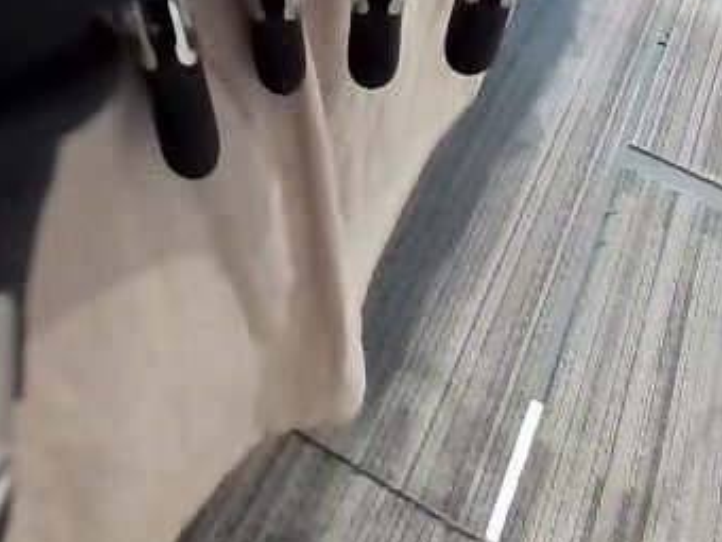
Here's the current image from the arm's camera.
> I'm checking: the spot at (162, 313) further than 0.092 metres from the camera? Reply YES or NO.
YES
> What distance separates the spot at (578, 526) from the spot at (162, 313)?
0.444 metres
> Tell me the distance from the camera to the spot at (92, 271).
0.152 metres
